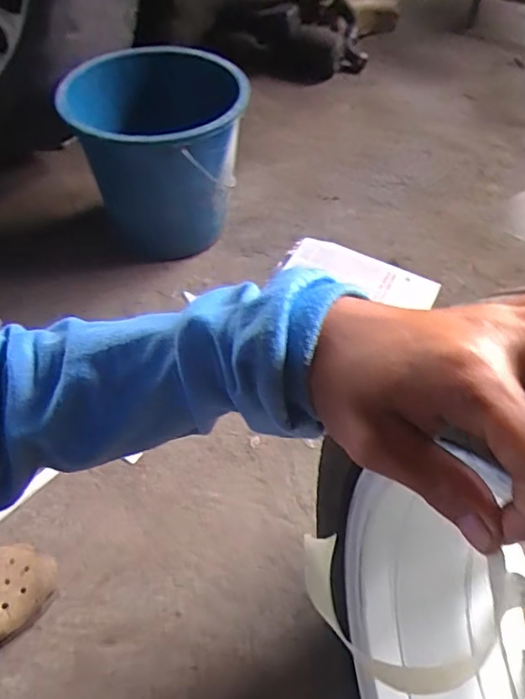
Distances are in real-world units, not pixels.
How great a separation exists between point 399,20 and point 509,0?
46.9 cm

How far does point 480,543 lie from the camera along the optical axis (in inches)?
6.74

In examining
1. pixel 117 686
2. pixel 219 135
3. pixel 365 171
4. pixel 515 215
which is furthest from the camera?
pixel 365 171

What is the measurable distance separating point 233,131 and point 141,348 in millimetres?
697

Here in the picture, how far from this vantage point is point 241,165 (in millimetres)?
1190

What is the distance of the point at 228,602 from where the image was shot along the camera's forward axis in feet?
2.115

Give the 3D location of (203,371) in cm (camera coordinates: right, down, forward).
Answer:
(-2.7, 1.0, 24.6)

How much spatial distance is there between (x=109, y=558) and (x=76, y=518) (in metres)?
0.072

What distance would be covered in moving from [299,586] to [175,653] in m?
0.160

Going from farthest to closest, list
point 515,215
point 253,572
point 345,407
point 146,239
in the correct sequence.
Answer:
point 146,239, point 253,572, point 515,215, point 345,407

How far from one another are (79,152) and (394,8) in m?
1.157

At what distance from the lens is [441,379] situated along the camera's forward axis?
0.167 meters

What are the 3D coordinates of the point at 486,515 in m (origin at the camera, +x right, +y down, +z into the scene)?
(0.072, 0.053, 0.170)

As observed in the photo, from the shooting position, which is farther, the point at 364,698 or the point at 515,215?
the point at 364,698

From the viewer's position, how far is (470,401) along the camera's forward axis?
16.2 centimetres

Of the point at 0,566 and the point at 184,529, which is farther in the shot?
the point at 184,529

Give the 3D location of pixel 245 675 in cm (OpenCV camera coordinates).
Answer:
(-1.9, 36.8, 59.9)

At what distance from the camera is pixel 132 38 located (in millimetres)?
1055

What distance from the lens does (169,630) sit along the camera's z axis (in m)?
0.624

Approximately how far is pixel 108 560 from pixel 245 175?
0.826 meters

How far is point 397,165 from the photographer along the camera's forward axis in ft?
3.906

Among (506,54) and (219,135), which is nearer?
(219,135)

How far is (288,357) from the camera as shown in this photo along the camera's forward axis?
0.202m
